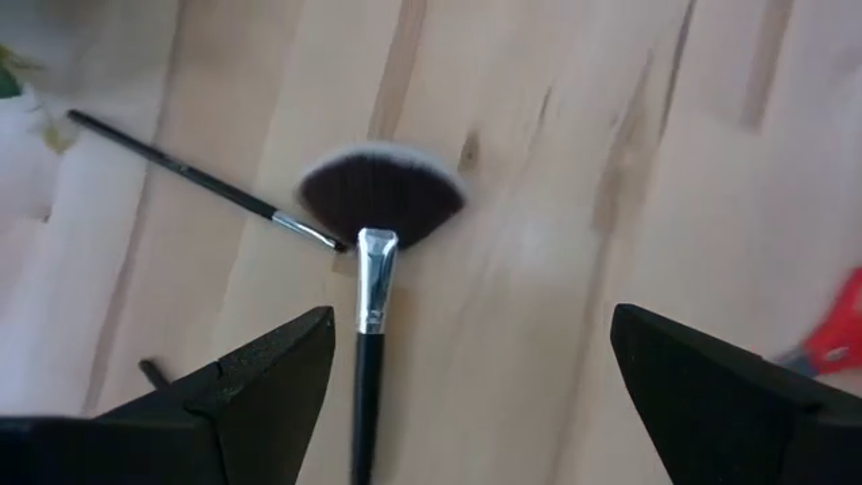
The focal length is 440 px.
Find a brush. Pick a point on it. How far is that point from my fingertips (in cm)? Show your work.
Where the fingertips would meet: pixel (475, 323), depth ~ 11.0 cm
Brush: pixel (195, 175), depth ~ 19.5 cm
Forward = object depth - fingertip depth = 19.5 - 11.0 = 8.5 cm
Right of the fingertips ~ -11.7 cm
Down from the fingertips ~ -5.1 cm
Distance = sqrt(forward**2 + right**2 + down**2) = sqrt(8.5**2 + (-11.7)**2 + (-5.1)**2) = 15.3 cm
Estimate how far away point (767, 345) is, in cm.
19.8
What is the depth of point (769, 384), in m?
0.065
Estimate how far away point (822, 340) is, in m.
0.194
